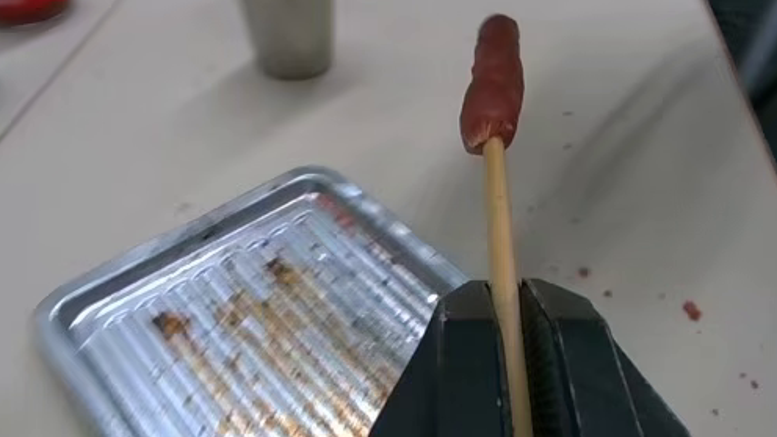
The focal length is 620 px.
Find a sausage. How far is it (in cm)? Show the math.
Location: (491, 105)
Endpoints: (472, 81), (524, 91)
Size in pixels = √((524 - 472)² + (91 - 81)²) = 53 px
Actual size ≈ 1.3 cm
Distance from the camera = focal length × actual size / size in pixels = 620 × 1.3 / 53 = 15.2 cm
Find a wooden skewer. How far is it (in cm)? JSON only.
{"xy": [498, 223], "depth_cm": 11.1}
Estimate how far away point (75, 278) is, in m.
0.236
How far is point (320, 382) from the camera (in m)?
0.224
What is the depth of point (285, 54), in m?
0.359
